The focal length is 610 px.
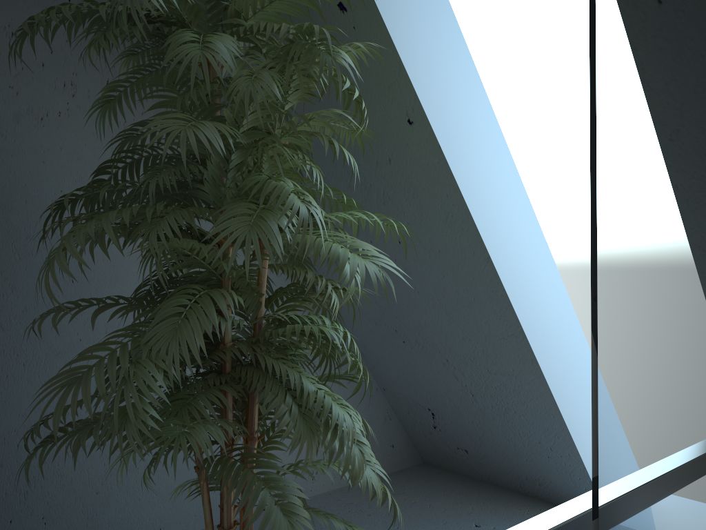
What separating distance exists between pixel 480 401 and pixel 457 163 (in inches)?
48.5

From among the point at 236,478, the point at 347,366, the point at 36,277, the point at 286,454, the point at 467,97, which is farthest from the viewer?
the point at 347,366

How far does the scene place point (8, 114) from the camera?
2.18 m

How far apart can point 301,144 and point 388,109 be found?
2.33 ft

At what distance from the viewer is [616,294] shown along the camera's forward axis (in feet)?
1.51

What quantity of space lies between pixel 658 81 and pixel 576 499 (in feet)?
1.43

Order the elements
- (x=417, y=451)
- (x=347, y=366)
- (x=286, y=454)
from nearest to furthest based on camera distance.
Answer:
(x=286, y=454) < (x=347, y=366) < (x=417, y=451)

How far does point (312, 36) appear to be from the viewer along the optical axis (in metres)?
1.26

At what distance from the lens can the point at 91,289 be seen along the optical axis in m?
2.36

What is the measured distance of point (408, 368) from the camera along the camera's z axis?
3.02 meters

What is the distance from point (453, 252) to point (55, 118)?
1567 mm

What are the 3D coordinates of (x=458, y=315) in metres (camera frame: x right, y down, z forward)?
(0.43, 0.20, 2.50)

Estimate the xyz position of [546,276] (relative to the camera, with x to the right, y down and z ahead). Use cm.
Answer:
(76, 4, 241)

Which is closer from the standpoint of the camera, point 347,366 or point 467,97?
point 467,97

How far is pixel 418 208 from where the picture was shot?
7.40 feet

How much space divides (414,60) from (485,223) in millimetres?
611

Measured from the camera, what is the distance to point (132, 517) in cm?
245

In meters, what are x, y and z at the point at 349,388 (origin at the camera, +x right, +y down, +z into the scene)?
(-0.02, 0.65, 3.21)

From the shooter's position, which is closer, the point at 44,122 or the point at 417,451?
the point at 44,122

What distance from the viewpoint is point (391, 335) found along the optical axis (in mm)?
2924

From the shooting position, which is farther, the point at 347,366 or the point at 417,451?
the point at 417,451

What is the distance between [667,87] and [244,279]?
1112 millimetres

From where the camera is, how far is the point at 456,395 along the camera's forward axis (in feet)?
9.47
